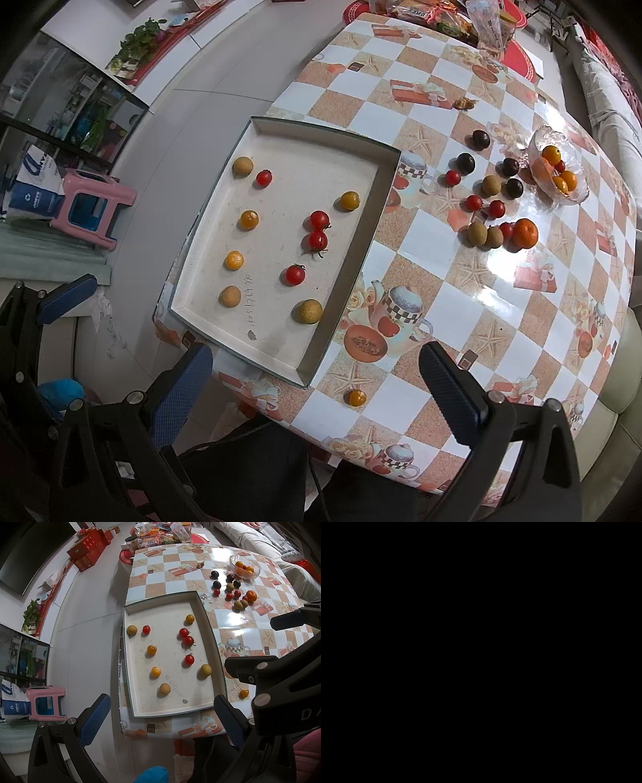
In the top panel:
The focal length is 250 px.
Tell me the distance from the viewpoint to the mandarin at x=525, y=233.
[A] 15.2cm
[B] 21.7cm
B
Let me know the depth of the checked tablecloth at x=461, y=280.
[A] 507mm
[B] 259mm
B
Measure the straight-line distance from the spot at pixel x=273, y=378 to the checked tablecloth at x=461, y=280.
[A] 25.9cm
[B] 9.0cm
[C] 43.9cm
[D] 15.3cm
A
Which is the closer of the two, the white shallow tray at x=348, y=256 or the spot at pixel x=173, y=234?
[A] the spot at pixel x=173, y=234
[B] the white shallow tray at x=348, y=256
B
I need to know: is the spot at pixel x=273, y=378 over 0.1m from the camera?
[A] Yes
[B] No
A
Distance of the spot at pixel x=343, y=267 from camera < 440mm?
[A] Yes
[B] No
A
